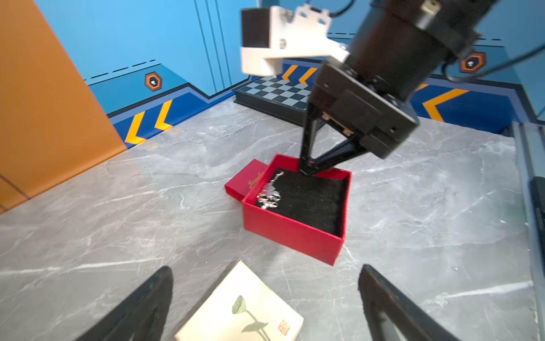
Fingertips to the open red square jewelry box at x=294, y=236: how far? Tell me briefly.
Close to 64 millimetres.
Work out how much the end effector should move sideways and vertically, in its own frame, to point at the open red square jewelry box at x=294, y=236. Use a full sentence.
The gripper should go 23 millimetres to the right and 29 millimetres down.
